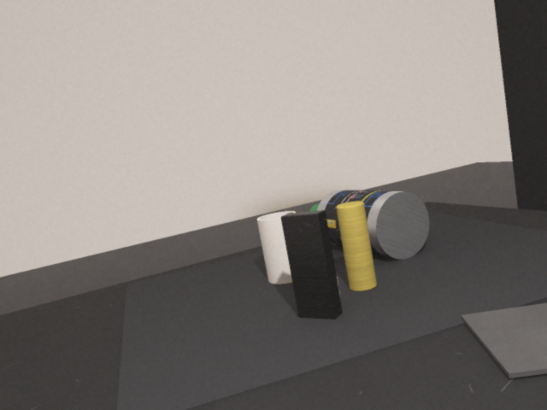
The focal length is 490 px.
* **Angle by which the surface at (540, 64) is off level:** 90°
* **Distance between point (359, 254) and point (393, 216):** 90 millimetres
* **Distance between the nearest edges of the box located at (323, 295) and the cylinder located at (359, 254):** 48 millimetres
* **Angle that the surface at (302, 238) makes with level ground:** 90°
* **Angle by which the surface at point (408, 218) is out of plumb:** 0°
